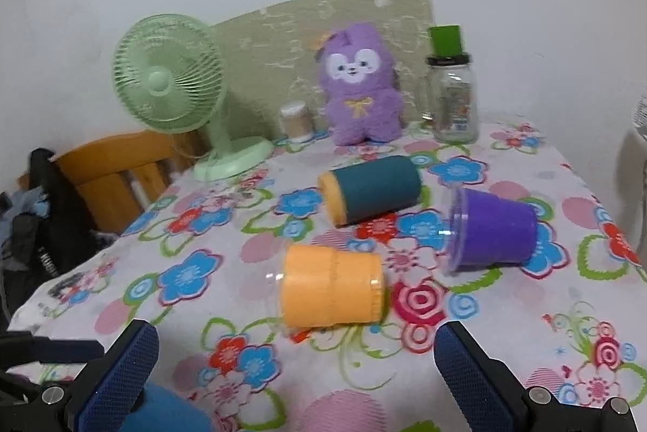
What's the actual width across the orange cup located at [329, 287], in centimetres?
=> Just about 7.2 cm.
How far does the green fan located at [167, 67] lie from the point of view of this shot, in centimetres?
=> Roughly 45.6 cm.
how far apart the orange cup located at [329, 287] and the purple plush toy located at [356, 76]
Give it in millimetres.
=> Just about 418 mm.
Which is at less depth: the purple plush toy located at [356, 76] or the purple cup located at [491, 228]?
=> The purple cup, I think.
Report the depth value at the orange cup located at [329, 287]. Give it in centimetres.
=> Its depth is about 22.5 cm.
